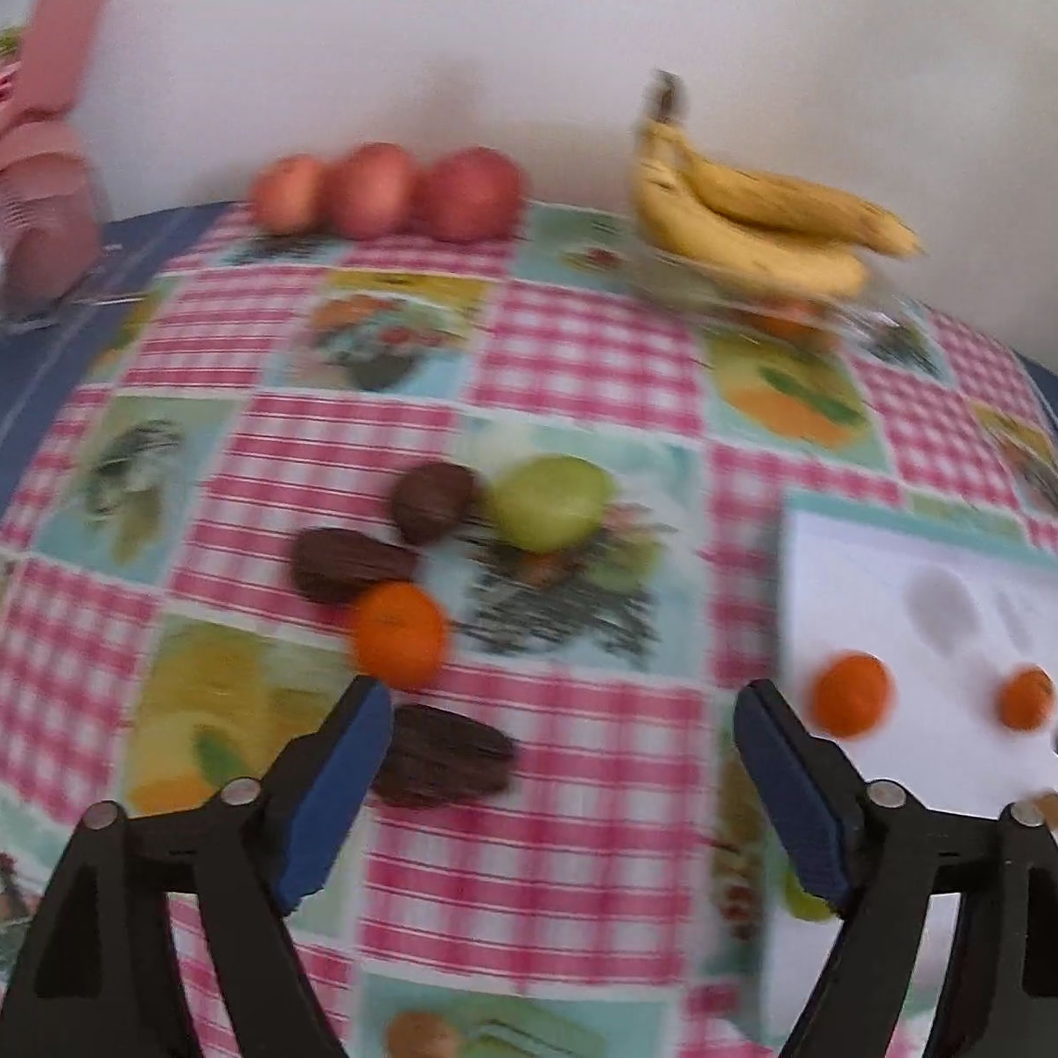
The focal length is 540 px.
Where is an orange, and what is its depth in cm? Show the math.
Pixel: (395, 621)
Edge pixels: (399, 582), (399, 688)
Size in the image = 688 - 582 = 106 px
Actual size ≈ 3.5 cm
Depth = focal length · actual size / size in the image = 540 · 3.5 / 106 = 17.8 cm
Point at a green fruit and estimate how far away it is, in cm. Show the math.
Pixel: (550, 502)
Edge pixels: (498, 529), (609, 474)
Size in the image = √((609 - 498)² + (529 - 474)²) = 124 px
Actual size ≈ 4.7 cm
Depth = focal length · actual size / size in the image = 540 · 4.7 / 124 = 20.5 cm
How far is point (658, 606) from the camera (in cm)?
20.8
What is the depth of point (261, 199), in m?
0.288
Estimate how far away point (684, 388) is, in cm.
26.0
